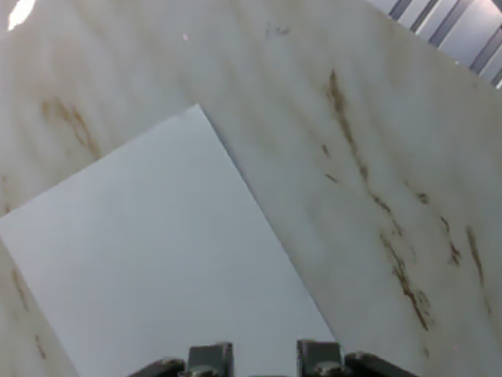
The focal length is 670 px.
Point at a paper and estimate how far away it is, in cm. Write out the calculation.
Position in the image: (145, 248)
Edge pixels: (63, 344), (268, 226)
Size in the image = √((268 − 63)² + (344 − 226)²) = 237 px
Actual size ≈ 20.7 cm
Depth = focal length × actual size / size in the image = 670 × 20.7 / 237 = 58.5 cm
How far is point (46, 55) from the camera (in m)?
0.580
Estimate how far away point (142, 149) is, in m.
0.575
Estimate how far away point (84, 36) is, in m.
0.577
